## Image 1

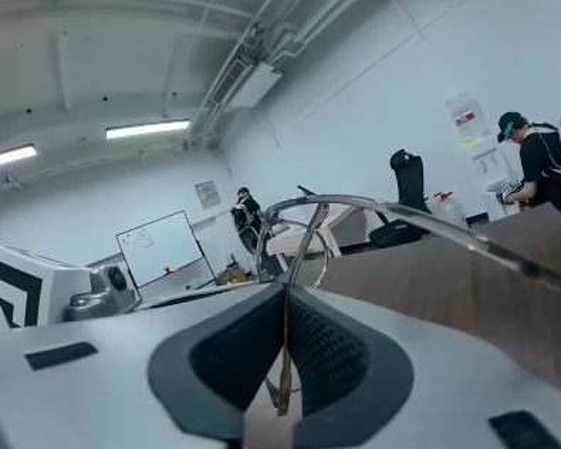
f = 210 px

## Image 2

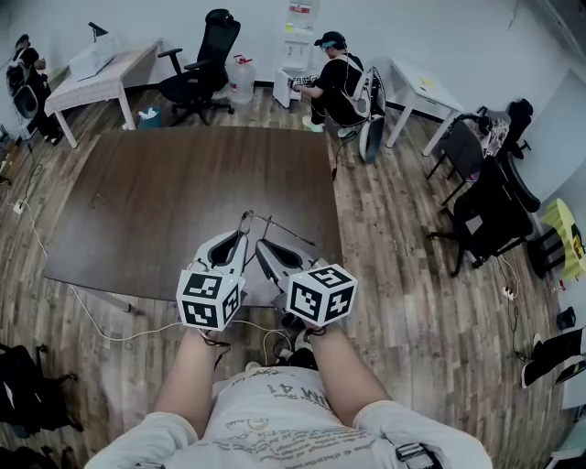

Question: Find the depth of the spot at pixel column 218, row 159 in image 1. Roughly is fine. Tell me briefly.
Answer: Estimated at 4.7m.

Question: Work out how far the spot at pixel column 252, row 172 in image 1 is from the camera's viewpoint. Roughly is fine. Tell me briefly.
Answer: Around 4.2m.

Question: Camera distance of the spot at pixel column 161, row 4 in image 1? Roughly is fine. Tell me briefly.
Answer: The spot at pixel column 161, row 4 in image 1 sits about 1.4m away.

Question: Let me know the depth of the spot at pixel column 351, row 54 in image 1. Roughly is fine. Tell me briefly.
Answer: It's about 2.0m away.

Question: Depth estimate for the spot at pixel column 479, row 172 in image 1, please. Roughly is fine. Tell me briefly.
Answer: Somewhere near 1.5m.

